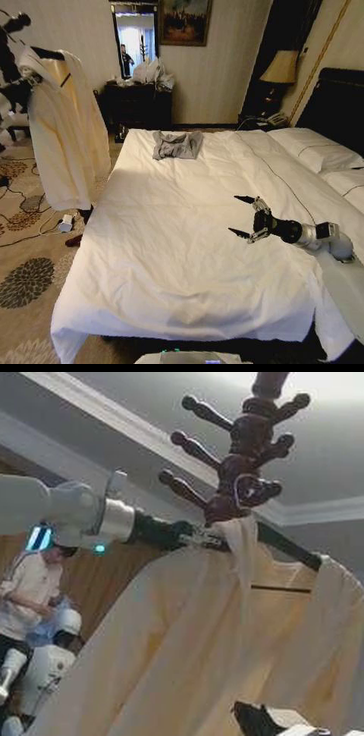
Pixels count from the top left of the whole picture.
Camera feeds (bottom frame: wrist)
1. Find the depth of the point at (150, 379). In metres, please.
It's roughly 3.429 metres from the lens.
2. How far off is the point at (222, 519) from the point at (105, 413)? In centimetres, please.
Looks like 295.3 centimetres.
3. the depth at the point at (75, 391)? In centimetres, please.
About 379.5 centimetres.
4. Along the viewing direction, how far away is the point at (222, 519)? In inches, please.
Close to 45.8 inches.
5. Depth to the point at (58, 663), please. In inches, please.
Around 111.3 inches.
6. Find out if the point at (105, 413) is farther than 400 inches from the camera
No.
